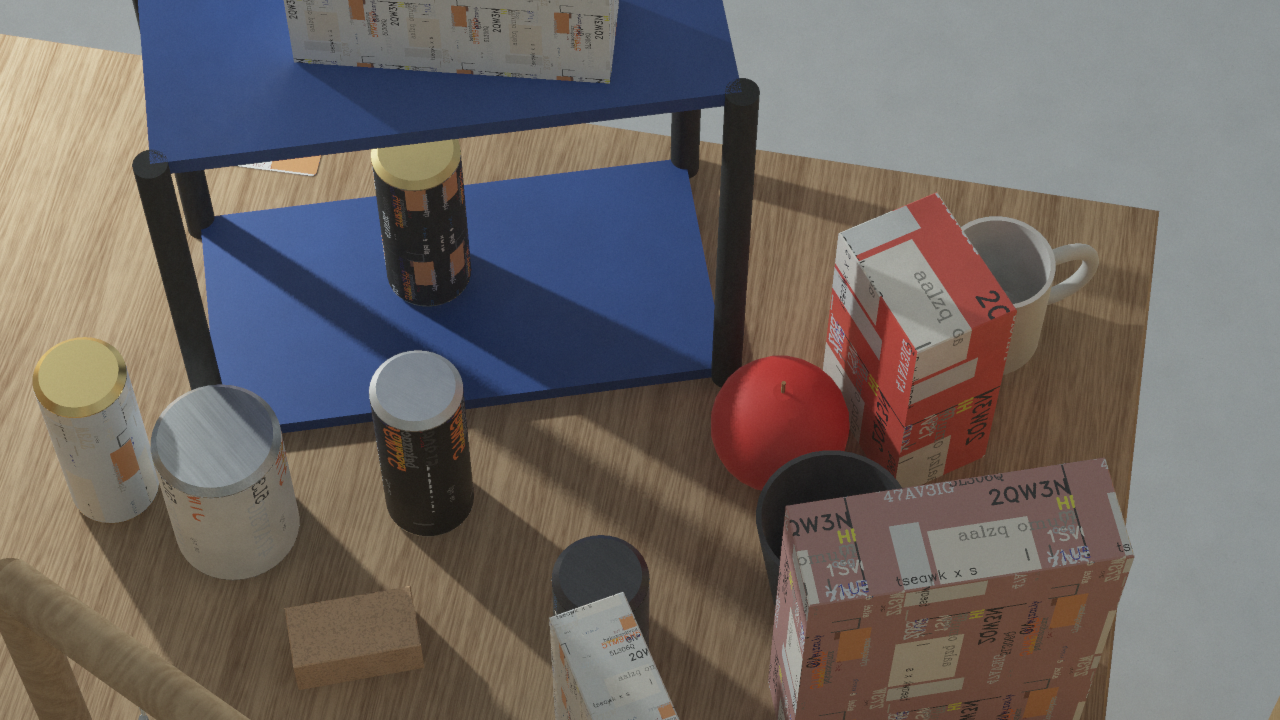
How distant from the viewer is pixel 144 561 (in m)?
1.636

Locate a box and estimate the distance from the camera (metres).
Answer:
[917, 341], 1.522 metres

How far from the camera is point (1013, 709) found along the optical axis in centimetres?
154.3

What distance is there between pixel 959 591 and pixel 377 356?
1.503 feet

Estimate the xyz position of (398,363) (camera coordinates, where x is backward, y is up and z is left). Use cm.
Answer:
(-155.2, -0.2, 13.7)

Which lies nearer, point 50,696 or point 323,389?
point 50,696

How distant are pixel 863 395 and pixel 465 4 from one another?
1.229 ft

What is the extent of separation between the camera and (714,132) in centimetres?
287.0

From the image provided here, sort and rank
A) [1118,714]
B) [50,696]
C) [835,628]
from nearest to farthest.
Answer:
[50,696] → [835,628] → [1118,714]

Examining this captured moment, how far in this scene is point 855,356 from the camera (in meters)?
1.619

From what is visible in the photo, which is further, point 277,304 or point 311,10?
point 277,304

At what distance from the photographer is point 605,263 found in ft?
5.695

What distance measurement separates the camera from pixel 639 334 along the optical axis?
170.8 cm

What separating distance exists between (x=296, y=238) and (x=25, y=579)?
1.859 feet

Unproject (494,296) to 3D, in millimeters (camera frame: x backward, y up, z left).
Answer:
(-1722, 40, 91)

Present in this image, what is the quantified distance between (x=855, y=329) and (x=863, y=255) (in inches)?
2.49

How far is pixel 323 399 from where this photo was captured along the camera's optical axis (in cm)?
168.3

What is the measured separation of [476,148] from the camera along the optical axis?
179.6 cm
